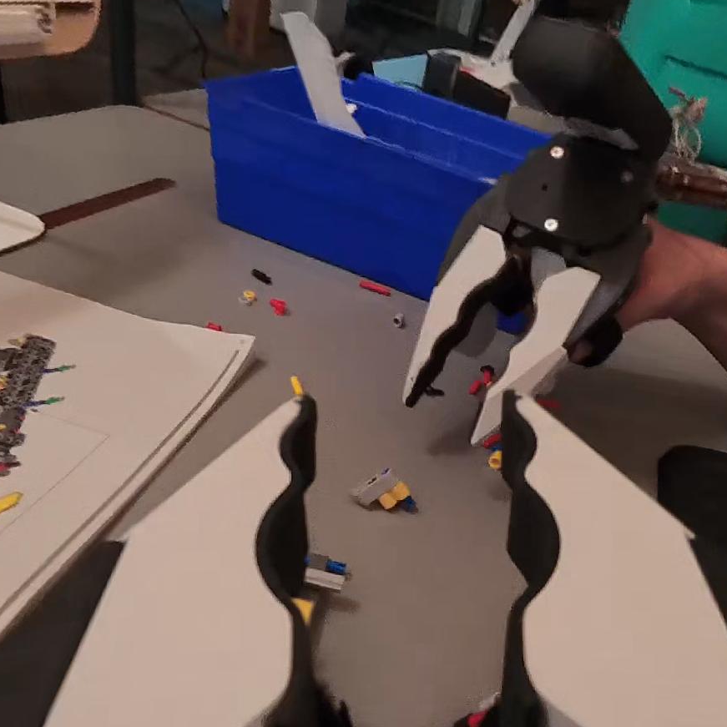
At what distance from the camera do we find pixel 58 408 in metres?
0.350

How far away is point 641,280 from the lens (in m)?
0.367

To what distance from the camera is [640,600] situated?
77 mm

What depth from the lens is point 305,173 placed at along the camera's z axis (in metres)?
0.528

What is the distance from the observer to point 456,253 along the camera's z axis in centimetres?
37.0

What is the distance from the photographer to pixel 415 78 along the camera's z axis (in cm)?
133.6
